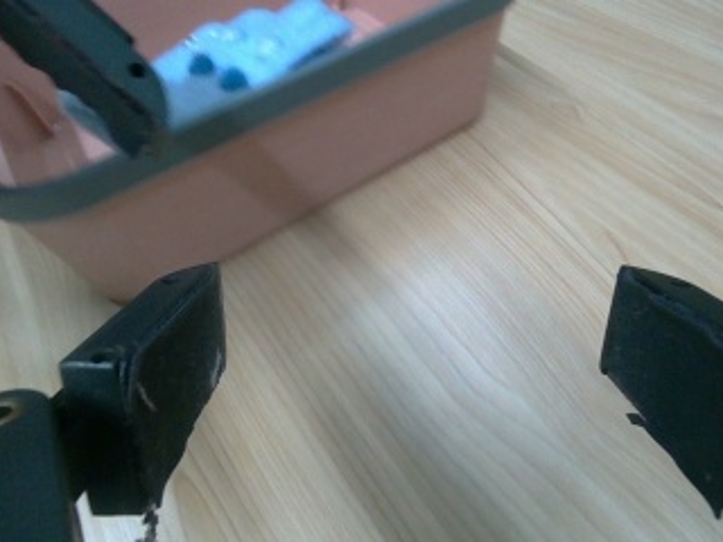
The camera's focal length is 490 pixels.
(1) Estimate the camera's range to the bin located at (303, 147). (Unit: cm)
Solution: 22.5 centimetres
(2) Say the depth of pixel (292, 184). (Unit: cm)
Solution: 23.8 centimetres
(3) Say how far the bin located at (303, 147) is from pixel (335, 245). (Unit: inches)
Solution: 2.1 inches
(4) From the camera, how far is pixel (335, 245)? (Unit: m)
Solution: 0.254 metres
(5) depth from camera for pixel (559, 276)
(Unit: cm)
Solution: 23.3 centimetres
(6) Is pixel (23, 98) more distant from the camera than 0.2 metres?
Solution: Yes
